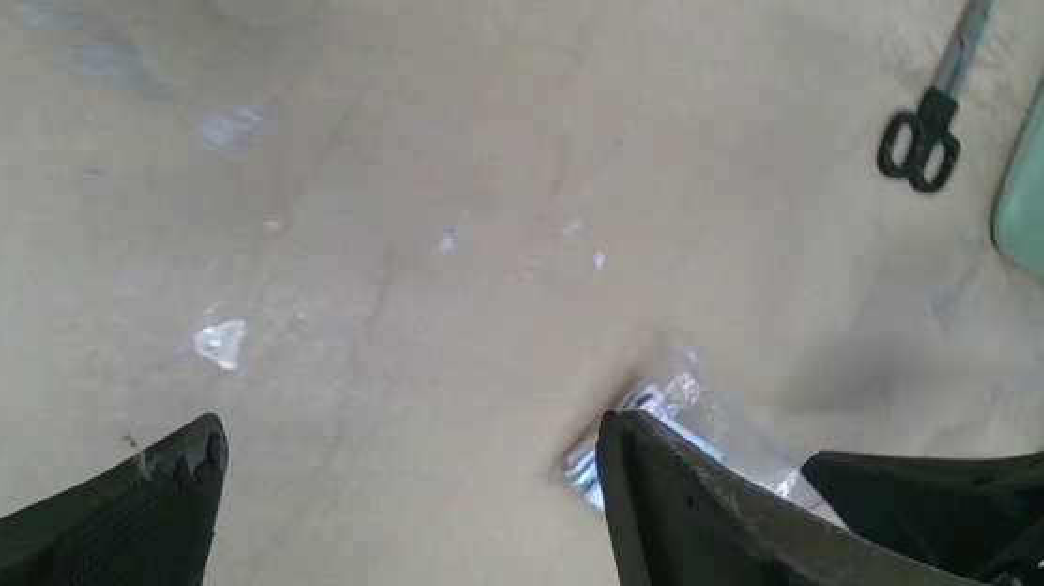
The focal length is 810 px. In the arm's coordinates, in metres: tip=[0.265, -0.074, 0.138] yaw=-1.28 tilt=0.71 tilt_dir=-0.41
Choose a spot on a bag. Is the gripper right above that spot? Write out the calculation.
Bag: at (686, 408)
Spot straight below the gripper: (243, 261)
Error right in the picture ≈ 0.196 m
Error up in the picture ≈ -0.094 m
Picture right, in the arm's axes = (cos(yaw), sin(yaw)) = (cos(-1.28), sin(-1.28)) = (0.287, -0.958)
Picture up, in the arm's axes = (-sin(yaw), cos(yaw)) = (0.958, 0.287)
Move = error right × picture right + error up × picture up = 0.196 × (0.287, -0.958) + (-0.094) × (0.958, 0.287) = (-0.034, -0.215) m
Target = tip + move = (0.265, -0.074) + (-0.034, -0.215) = (0.231, -0.289) m
Length of the move = √((-0.034)² + (-0.215)²) = 0.218 m
Lined up (within 0.02 m)? 0.218 ≥ 0.02, so no
